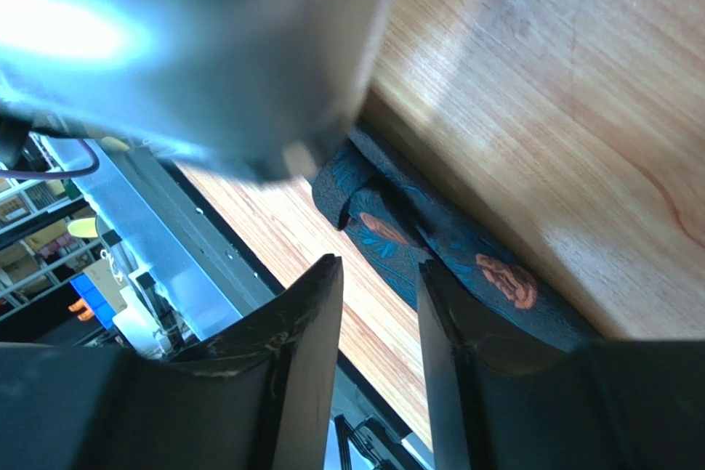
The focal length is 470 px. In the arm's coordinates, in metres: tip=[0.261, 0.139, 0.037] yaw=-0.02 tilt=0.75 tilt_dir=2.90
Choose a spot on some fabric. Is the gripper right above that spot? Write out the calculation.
Fabric: at (380, 203)
Spot straight below the gripper: (404, 244)
Offset right in the picture: about -0.008 m
Offset up in the picture: about 0.015 m
Picture right, in the arm's axes = (cos(yaw), sin(yaw)) = (cos(-0.02), sin(-0.02)) = (1.000, -0.020)
Picture up, in the arm's axes = (-sin(yaw), cos(yaw)) = (0.020, 1.000)
Move = offset right * picture right + offset up * picture up = -0.008 * (1.000, -0.020) + 0.015 * (0.020, 1.000) = (-0.008, 0.015) m
Goal = tip + move = (0.261, 0.139) + (-0.008, 0.015) = (0.253, 0.154) m
Length of the move = sqrt((-0.008)^2 + 0.015^2) = 0.017 m
Lined up (within 0.02 m)? 0.017 < 0.02, so yes
